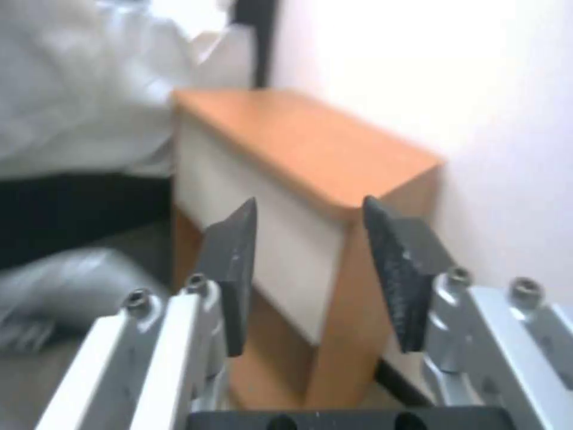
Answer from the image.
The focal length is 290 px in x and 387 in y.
depth from camera for pixel <298, 79>
(1) 74 cm
(2) 12 cm
(3) 22 cm
(4) 40 cm
1
depth from camera for pixel <45, 146>
(1) 25 cm
(2) 14 cm
(3) 8 cm
(4) 45 cm
4
depth from camera for pixel <125, 163>
(1) 56 cm
(2) 90 cm
1
depth from camera for pixel <188, 142>
(1) 52 cm
(2) 114 cm
(3) 249 cm
1
depth from camera for pixel <166, 119>
(1) 86 cm
(2) 60 cm
(3) 125 cm
2
